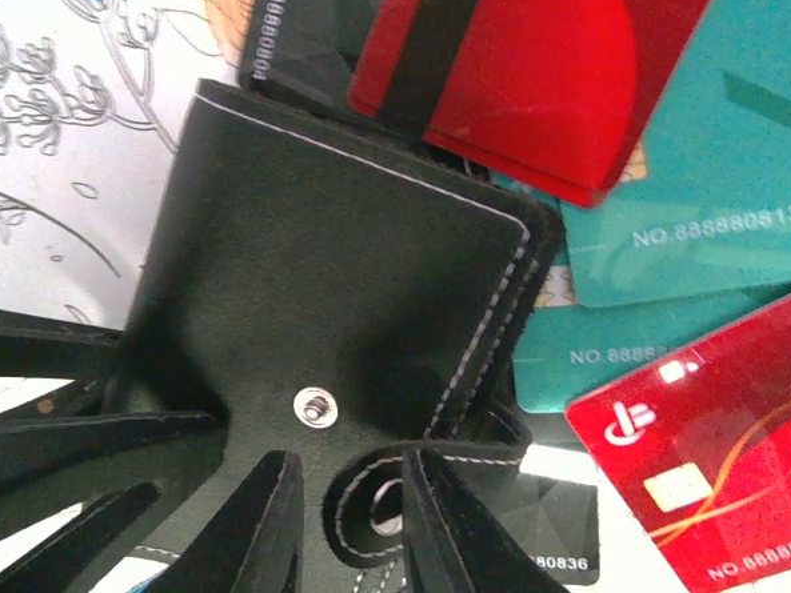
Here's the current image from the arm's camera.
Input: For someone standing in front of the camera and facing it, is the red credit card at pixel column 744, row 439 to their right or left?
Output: Left.
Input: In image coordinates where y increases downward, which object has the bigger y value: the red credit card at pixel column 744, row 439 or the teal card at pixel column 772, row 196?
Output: The red credit card.
